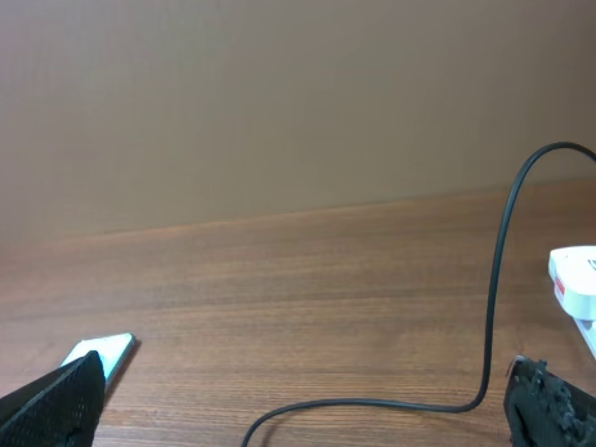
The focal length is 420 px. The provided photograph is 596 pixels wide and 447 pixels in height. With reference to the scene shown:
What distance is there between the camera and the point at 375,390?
0.31m

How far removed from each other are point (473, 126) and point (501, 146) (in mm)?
47

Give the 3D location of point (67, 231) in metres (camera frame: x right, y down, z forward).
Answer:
(-0.417, 0.014, 0.760)

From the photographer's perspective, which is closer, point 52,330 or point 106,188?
point 52,330

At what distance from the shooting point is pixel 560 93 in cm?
51.0

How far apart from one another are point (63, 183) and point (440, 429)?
69.2 centimetres

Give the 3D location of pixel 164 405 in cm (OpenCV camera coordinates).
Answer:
(-11.2, 15.2, 34.8)

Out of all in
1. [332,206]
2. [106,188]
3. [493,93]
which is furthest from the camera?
[106,188]

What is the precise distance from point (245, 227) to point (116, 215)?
248 mm

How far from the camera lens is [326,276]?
46.8cm

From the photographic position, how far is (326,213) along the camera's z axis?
0.62 m

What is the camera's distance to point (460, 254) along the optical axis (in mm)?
447

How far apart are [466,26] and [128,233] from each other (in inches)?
23.58

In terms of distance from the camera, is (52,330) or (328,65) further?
(328,65)

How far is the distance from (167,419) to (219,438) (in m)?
0.05

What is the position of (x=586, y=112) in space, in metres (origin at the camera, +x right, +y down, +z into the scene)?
(0.363, -0.139, 0.514)

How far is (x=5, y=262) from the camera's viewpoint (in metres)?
0.73

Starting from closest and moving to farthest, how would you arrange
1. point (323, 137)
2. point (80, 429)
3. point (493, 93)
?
point (80, 429), point (493, 93), point (323, 137)

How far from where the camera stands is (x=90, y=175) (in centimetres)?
69.6

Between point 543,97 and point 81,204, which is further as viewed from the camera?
point 81,204

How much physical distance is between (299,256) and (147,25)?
1.230 ft

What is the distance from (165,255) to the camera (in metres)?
0.61

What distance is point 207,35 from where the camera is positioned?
1.837 ft
